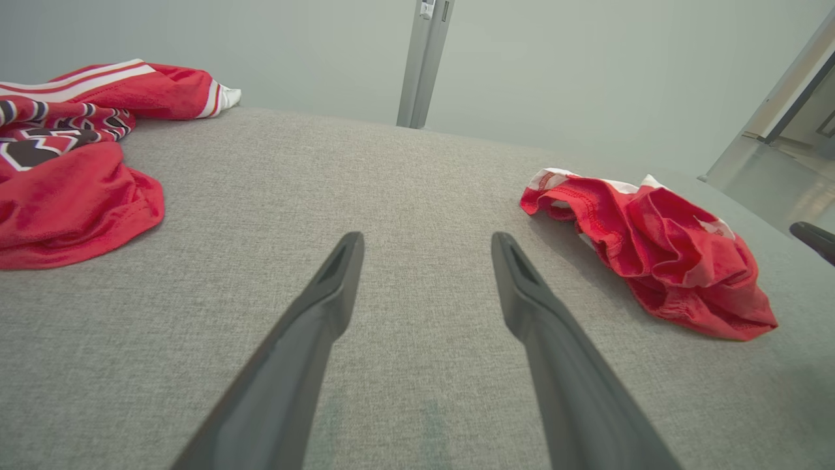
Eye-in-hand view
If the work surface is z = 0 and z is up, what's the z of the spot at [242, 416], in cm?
10.0 cm
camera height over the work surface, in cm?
16.5 cm
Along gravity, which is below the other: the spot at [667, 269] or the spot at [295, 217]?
The spot at [295, 217]
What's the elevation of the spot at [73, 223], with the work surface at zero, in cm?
1.6 cm
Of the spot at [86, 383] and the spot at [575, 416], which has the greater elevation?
The spot at [575, 416]
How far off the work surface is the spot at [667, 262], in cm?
4.9 cm
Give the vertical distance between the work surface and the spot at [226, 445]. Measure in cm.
9.9 cm
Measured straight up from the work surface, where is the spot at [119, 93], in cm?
2.3 cm
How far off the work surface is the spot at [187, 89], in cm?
1.6 cm
